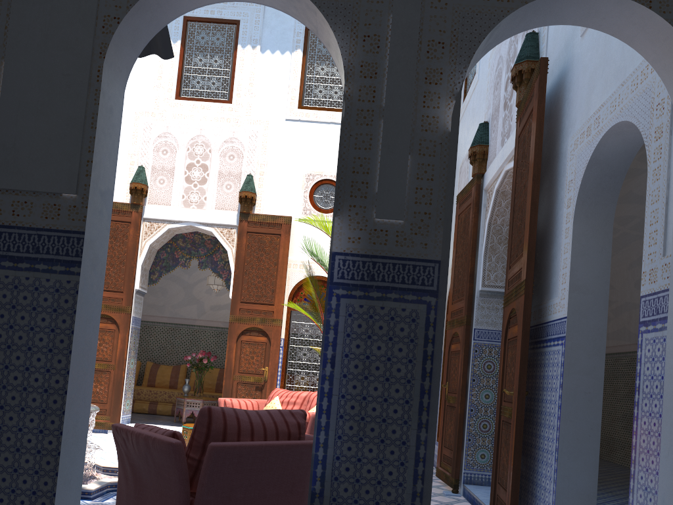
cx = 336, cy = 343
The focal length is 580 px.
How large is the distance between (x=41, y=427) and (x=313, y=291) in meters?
4.02

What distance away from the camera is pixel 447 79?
1675mm

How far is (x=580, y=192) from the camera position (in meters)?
2.57

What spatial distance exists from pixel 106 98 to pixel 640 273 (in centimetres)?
651

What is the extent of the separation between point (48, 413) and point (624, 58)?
241cm

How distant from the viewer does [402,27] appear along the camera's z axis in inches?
66.1

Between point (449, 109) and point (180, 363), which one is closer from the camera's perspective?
point (449, 109)

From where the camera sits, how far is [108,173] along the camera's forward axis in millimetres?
1630

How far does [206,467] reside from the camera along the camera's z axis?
7.19 feet

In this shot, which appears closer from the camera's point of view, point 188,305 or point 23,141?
point 23,141

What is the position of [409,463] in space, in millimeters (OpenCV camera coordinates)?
(204, 337, 1614)

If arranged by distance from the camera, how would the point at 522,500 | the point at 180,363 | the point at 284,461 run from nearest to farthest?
the point at 284,461, the point at 522,500, the point at 180,363

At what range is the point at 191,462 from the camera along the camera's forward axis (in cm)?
231

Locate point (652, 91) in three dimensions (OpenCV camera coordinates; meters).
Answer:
(1.08, -0.86, 1.97)

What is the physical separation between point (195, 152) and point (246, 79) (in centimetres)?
100

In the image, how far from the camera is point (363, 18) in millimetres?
1690

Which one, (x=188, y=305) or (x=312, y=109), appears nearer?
(x=312, y=109)

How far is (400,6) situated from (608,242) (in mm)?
1480

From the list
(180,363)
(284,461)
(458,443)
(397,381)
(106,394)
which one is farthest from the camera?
(180,363)

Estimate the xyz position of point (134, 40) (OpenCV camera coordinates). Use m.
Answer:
(-0.58, -0.86, 1.64)

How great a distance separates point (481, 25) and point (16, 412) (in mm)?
1749

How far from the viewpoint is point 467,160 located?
5438 mm

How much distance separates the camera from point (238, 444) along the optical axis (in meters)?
2.24
